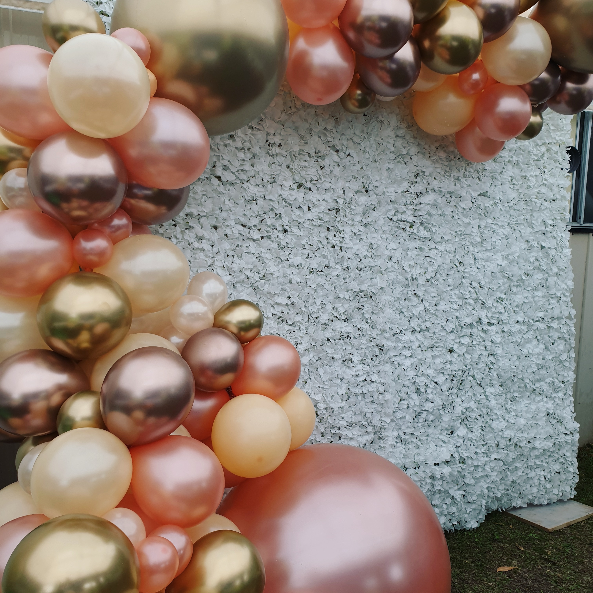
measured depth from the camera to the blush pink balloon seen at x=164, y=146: 2.00 m
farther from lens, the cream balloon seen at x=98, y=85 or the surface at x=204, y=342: the surface at x=204, y=342
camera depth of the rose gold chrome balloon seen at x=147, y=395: 1.84 m
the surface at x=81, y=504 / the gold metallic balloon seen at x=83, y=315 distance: 0.46 m
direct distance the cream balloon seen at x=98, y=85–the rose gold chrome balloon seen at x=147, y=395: 0.77 m
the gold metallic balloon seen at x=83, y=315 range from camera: 1.92 m
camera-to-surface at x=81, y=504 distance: 1.75 m
